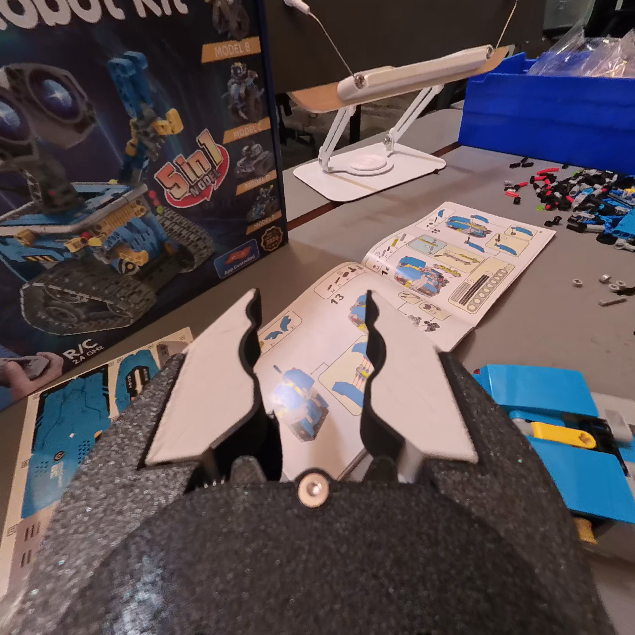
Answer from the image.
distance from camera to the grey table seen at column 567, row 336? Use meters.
0.212

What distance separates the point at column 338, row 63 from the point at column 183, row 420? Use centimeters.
35.8

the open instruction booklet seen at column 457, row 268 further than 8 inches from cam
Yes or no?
Yes

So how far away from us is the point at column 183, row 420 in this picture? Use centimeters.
6.8

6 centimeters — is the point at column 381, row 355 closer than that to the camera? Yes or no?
No

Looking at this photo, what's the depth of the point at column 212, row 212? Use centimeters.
23.8

